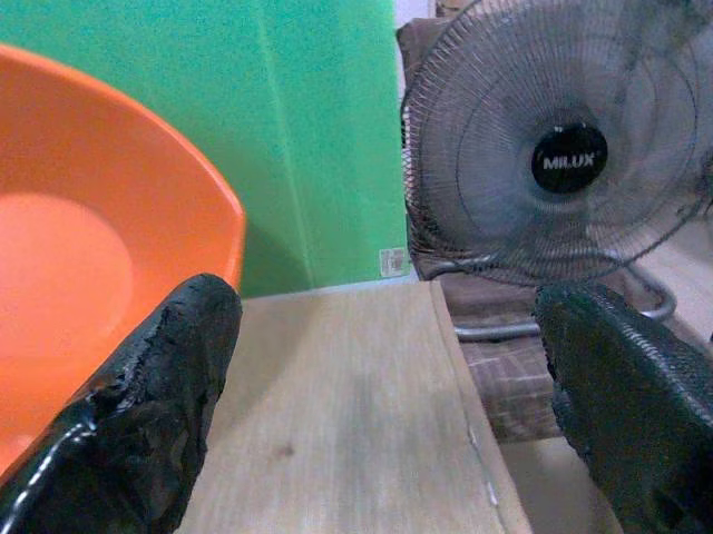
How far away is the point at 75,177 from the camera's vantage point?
0.807ft

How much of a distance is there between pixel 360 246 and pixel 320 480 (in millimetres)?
203

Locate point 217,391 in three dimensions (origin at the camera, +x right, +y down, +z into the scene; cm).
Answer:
(-2.6, 2.4, 8.6)

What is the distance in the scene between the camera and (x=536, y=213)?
637 millimetres

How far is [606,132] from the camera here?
0.595m

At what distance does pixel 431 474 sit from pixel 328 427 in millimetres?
74

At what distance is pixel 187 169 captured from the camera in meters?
0.248

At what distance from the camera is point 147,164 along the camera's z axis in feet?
0.814

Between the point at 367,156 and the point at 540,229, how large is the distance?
1.285 feet

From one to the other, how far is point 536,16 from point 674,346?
0.622 m

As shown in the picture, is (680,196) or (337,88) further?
(680,196)

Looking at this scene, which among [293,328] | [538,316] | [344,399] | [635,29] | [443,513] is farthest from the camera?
[635,29]

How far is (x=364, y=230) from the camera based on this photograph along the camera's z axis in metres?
0.398

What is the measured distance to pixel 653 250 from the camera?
681 mm

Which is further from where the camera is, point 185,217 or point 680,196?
point 680,196

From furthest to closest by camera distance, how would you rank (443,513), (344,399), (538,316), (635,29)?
1. (635,29)
2. (344,399)
3. (443,513)
4. (538,316)

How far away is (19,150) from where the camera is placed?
0.776 feet

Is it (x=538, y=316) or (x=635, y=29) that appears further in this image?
(x=635, y=29)

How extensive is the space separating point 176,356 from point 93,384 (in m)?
0.012

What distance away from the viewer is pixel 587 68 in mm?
575

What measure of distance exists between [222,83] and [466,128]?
1.242 feet

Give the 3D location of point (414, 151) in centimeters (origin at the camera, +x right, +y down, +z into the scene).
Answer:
(8.9, -16.8, 66.2)

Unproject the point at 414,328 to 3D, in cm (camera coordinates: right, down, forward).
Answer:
(4.9, 5.1, 37.0)
